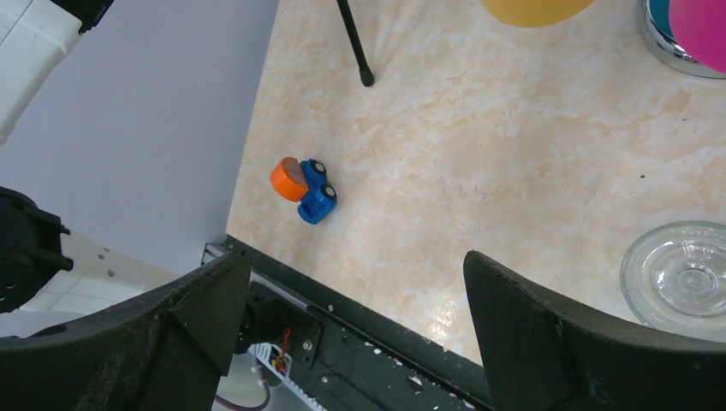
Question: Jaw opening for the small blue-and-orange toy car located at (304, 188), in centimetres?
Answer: Approx. 10 cm

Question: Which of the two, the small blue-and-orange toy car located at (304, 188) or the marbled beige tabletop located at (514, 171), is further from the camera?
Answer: The small blue-and-orange toy car

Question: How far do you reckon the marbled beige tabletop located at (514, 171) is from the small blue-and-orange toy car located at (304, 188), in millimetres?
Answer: Approx. 285 mm

